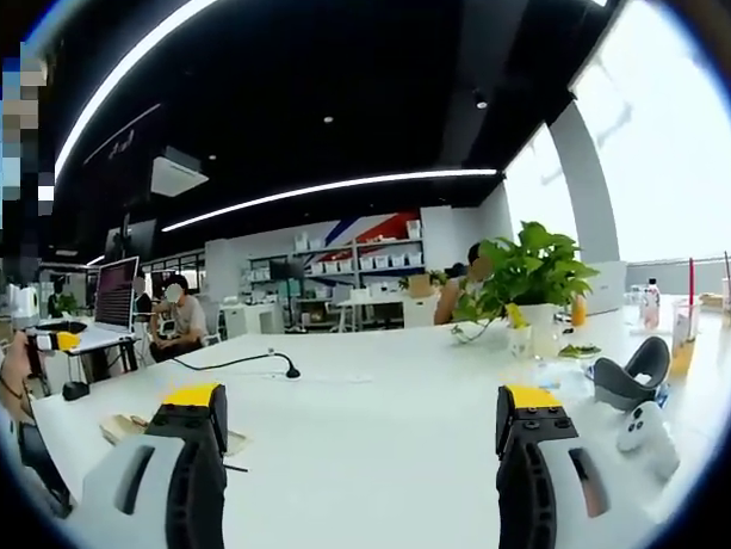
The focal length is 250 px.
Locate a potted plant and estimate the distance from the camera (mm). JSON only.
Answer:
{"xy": [527, 276], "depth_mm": 556}

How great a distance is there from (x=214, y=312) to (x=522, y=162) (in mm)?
4235

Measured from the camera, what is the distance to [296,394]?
479 millimetres

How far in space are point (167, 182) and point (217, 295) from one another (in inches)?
125.25

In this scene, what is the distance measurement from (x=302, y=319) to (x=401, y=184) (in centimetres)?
308.6

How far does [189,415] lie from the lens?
6.8 centimetres

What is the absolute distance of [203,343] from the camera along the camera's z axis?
187.3 centimetres

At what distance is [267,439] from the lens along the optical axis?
29.8cm

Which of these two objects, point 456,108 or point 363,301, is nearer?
point 456,108

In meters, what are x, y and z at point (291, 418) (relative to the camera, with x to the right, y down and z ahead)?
(-0.128, 0.250, 0.373)

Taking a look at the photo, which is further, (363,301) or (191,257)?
(191,257)

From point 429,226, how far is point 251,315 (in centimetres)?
364.0

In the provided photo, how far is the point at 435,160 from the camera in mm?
3291

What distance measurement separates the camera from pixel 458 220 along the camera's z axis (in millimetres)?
4795

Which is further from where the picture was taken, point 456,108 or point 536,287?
point 456,108

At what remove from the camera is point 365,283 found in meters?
4.917

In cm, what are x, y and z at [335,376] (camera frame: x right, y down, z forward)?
(-7.3, 25.2, 58.3)

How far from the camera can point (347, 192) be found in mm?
4442

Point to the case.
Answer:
[130, 429]
